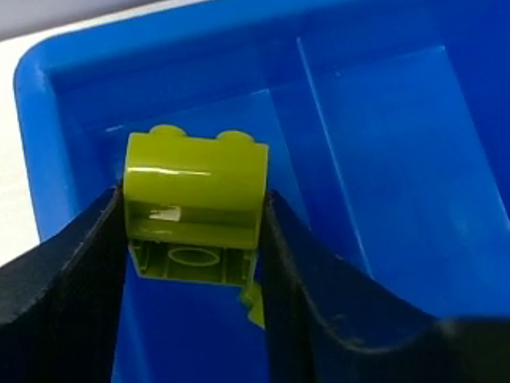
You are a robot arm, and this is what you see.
Is the blue bin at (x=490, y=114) left or right of the gripper, and by how much? Something like 117 millimetres right.
If I'm looking through this camera, how far away is the blue bin? Maybe 255 millimetres.
